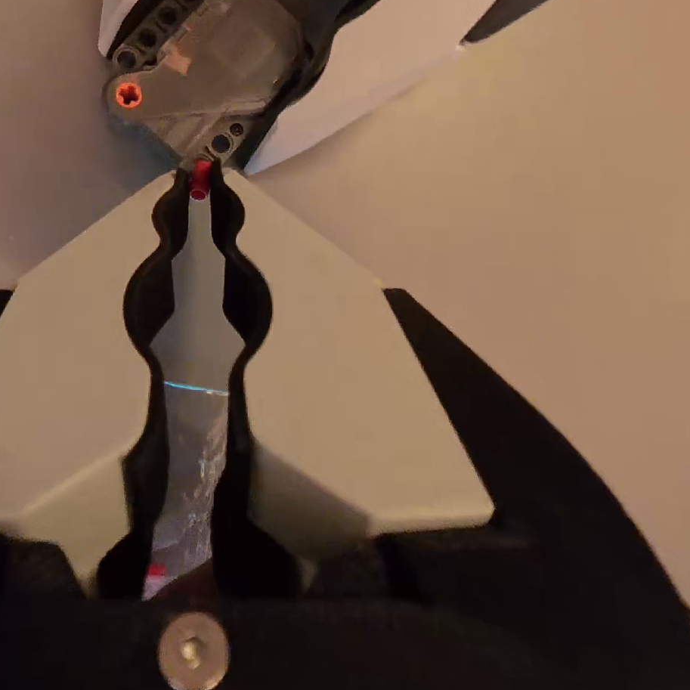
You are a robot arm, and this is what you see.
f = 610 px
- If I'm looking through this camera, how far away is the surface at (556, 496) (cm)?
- Around 7.7 cm
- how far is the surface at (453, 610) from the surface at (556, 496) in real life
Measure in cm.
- Around 1.9 cm
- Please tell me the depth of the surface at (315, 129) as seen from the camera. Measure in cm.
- Around 14.4 cm
